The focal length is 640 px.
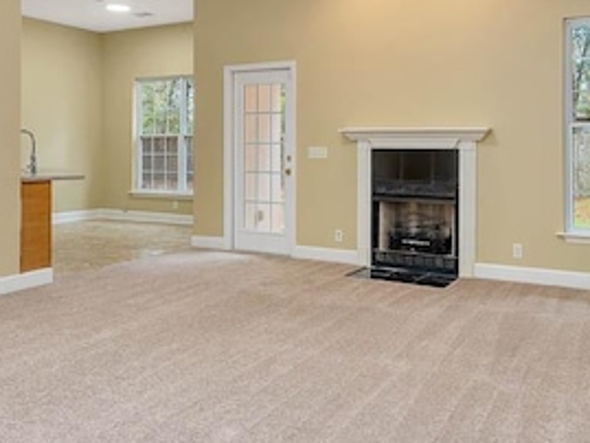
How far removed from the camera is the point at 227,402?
2.90 meters

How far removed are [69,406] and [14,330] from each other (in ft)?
4.69

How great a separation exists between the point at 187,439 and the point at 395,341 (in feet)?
5.57

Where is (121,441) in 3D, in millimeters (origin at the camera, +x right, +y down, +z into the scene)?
(-667, 840, 2494)

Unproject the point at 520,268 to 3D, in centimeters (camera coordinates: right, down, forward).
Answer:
(194, 39, 556)

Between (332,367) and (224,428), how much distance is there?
91cm

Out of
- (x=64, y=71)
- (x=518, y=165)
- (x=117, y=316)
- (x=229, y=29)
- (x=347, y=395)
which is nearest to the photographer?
(x=347, y=395)

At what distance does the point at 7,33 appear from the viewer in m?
4.99

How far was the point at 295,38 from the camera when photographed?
21.4 feet

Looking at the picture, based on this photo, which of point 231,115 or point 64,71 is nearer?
point 231,115

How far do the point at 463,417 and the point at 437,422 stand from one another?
130 mm

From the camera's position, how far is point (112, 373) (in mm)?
3251

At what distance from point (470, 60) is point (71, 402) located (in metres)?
4.37

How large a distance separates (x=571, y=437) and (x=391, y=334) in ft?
4.96

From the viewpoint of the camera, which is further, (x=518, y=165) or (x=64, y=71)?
(x=64, y=71)

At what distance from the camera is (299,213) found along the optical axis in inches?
263

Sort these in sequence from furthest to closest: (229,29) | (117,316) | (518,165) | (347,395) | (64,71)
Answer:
(64,71), (229,29), (518,165), (117,316), (347,395)

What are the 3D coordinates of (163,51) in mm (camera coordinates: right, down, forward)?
(-2012, -2602, 9590)

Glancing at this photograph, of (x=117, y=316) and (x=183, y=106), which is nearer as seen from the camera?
(x=117, y=316)

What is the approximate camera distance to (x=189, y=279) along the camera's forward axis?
5.60 m

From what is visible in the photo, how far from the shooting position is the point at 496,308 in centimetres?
468

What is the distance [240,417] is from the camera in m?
2.74

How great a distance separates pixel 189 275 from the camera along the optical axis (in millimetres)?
5801
